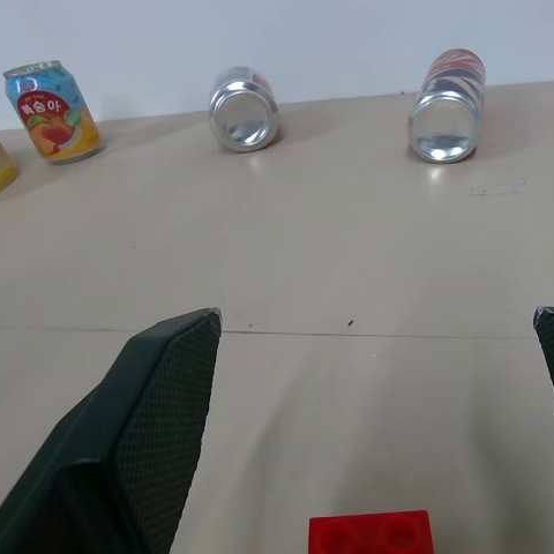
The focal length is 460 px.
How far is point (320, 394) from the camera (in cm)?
19.3
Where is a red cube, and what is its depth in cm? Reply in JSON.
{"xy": [368, 534], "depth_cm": 10.8}
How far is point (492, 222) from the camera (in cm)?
28.0
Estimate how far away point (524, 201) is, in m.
0.295
